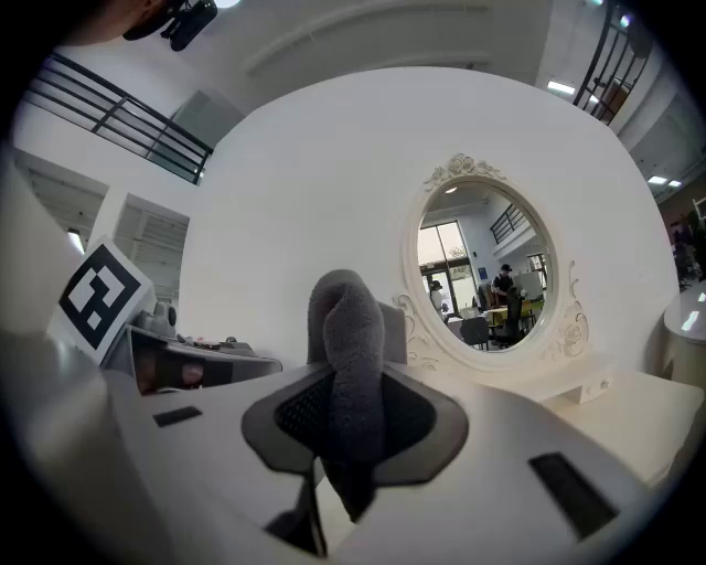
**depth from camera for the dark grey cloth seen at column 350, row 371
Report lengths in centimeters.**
9 cm

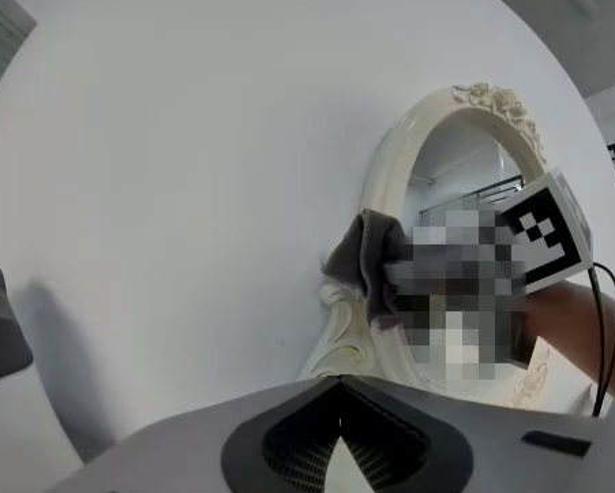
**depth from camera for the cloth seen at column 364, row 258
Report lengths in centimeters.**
21 cm

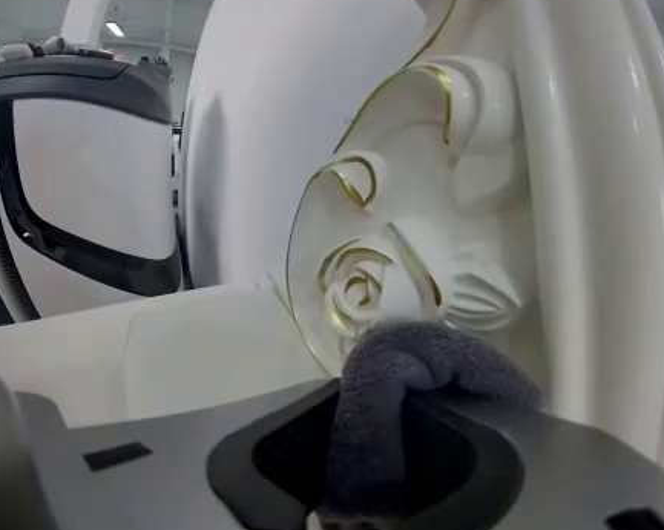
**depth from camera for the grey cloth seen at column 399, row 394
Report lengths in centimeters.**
8 cm

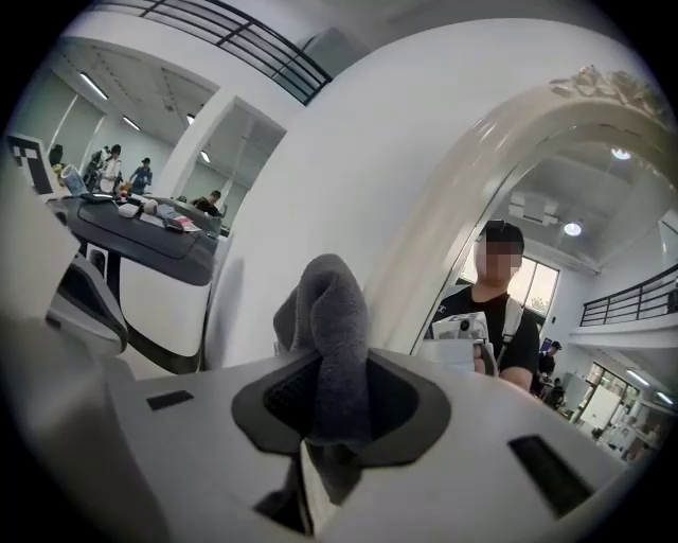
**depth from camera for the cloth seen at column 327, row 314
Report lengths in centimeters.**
9 cm

